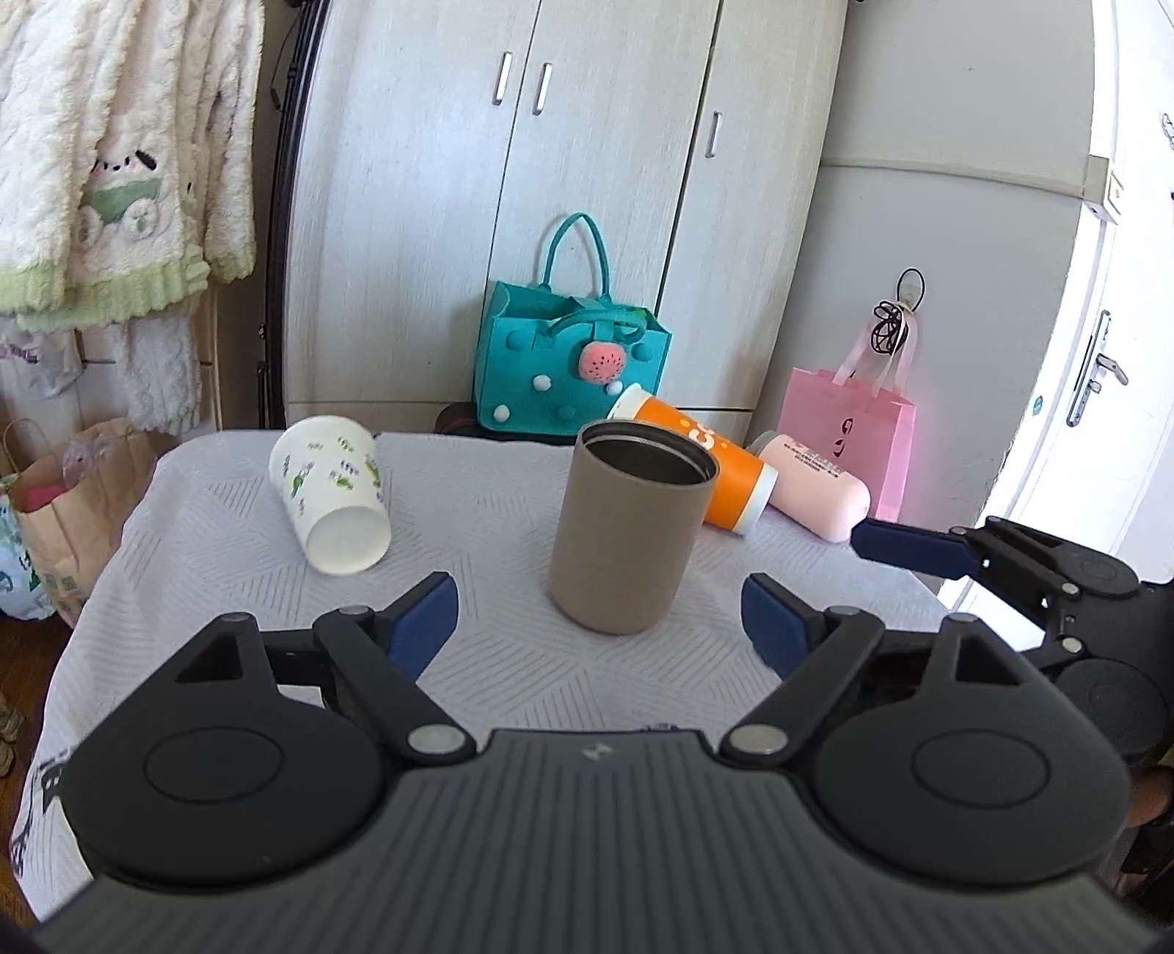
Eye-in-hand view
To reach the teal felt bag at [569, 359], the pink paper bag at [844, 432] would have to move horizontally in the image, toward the left.
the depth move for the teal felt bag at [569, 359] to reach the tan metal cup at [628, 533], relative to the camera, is closer
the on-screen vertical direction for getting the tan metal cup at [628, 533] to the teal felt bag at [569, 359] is up
